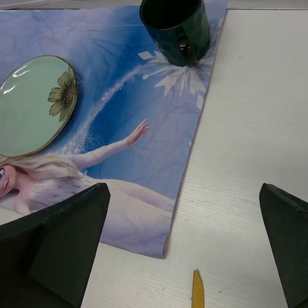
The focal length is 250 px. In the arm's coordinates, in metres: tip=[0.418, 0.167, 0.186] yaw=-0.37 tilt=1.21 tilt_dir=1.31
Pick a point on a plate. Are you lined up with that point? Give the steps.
Plate: pixel (33, 104)
Going straight down, the gripper lands at: (224, 217)
Offset right in the image ~ -0.341 m
Offset up in the image ~ 0.209 m
Image right, in the arm's axes = (cos(yaw), sin(yaw)) = (cos(-0.37), sin(-0.37)) = (0.932, -0.362)
Image up, in the arm's axes = (-sin(yaw), cos(yaw)) = (0.362, 0.932)
Move = offset right * image right + offset up * image up = -0.341 * (0.932, -0.362) + 0.209 * (0.362, 0.932) = (-0.242, 0.318) m
New position = tip + move = (0.418, 0.167) + (-0.242, 0.318) = (0.176, 0.485) m
Length of the move = sqrt((-0.242)**2 + 0.318**2) = 0.400 m
Lined up (within 0.02 m)? 0.400 >= 0.02, so no
